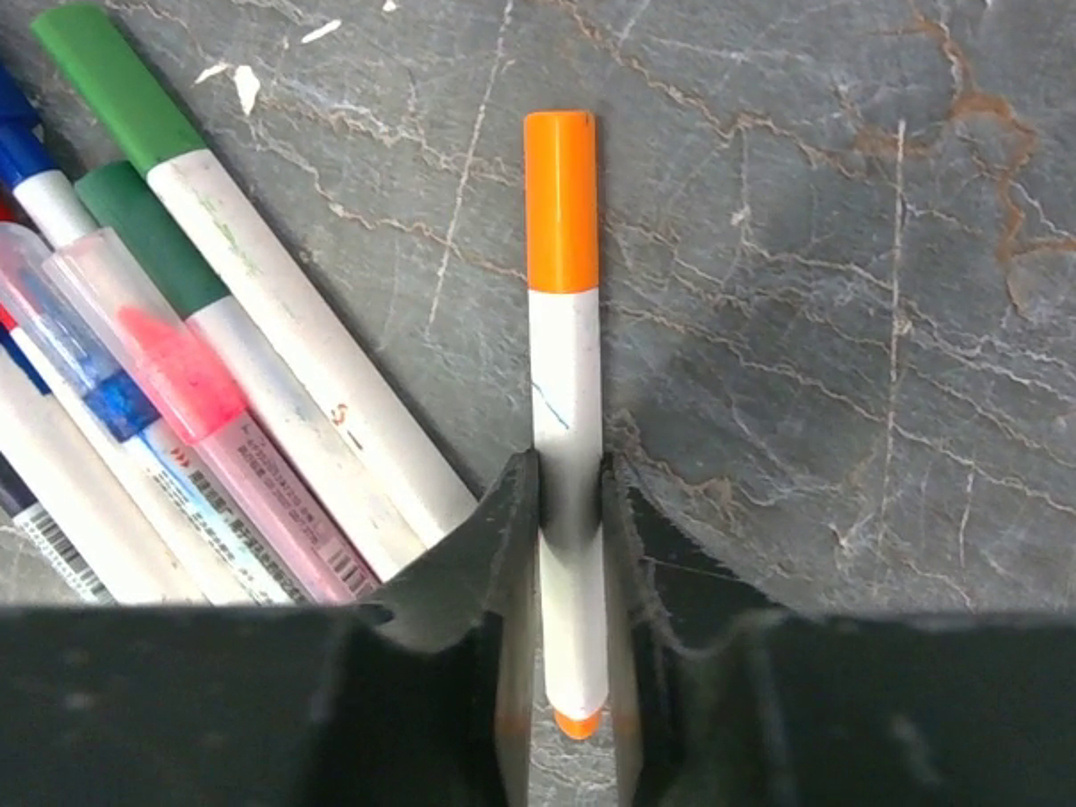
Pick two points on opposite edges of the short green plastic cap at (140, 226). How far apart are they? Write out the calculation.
Real size ~ 3.0 cm
Opposite edges: (96, 169), (203, 307)
Size in pixels = sqrt((203 - 96)**2 + (307 - 169)**2) = 175 px
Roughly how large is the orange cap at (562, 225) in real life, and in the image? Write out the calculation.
Real size ~ 3.0 cm
Opposite edges: (559, 113), (564, 293)
Size in pixels = sqrt((564 - 559)**2 + (293 - 113)**2) = 180 px
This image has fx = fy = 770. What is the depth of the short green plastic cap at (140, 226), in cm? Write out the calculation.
Distance = focal length * real size / size in pixels = 770 * 3.0 / 175 = 13.2 cm
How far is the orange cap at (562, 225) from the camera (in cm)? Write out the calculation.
Distance = focal length * real size / size in pixels = 770 * 3.0 / 180 = 12.8 cm
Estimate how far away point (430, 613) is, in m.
0.074
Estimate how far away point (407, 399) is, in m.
0.152
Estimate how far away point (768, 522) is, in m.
0.153
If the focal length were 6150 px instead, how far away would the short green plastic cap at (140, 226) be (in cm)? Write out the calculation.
Distance = focal length * real size / size in pixels = 6150 * 3.0 / 175 = 105.4 cm
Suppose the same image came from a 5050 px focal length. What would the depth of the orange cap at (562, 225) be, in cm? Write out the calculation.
Distance = focal length * real size / size in pixels = 5050 * 3.0 / 180 = 84.2 cm
